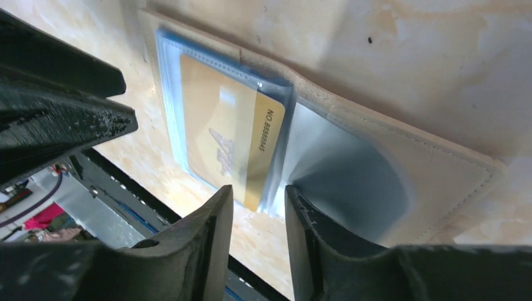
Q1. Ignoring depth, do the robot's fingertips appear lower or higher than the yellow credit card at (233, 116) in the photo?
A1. lower

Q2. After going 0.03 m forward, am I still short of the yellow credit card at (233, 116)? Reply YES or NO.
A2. NO

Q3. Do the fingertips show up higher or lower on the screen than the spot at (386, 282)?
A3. higher

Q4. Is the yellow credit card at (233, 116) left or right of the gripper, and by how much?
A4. 1.1 cm left

